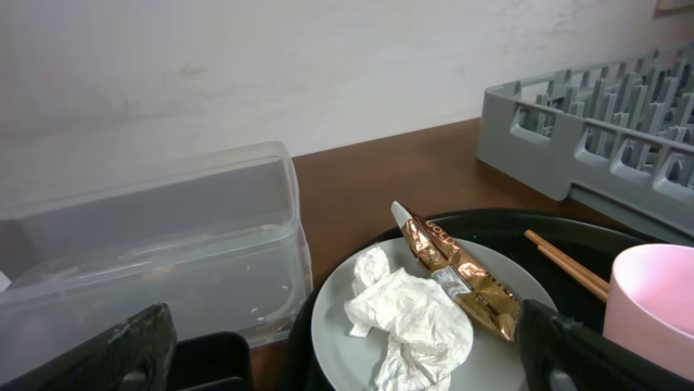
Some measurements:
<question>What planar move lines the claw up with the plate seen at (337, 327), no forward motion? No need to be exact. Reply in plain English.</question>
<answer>Move 1 centimeter to the left and 15 centimeters down to align with the plate seen at (337, 327).</answer>
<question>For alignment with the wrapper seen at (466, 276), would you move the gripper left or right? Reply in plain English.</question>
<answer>Looks like right.</answer>
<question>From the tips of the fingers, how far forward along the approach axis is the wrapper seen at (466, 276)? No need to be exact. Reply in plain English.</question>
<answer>Something like 17 centimeters.</answer>
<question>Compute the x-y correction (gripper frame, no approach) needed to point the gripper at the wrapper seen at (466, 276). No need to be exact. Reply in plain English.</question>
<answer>The sideways and vertical offset from the gripper's axis to the wrapper seen at (466, 276) is 10 centimeters right and 12 centimeters down.</answer>
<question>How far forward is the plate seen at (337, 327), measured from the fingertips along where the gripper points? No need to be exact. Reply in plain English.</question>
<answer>Roughly 14 centimeters ahead of the tips.</answer>
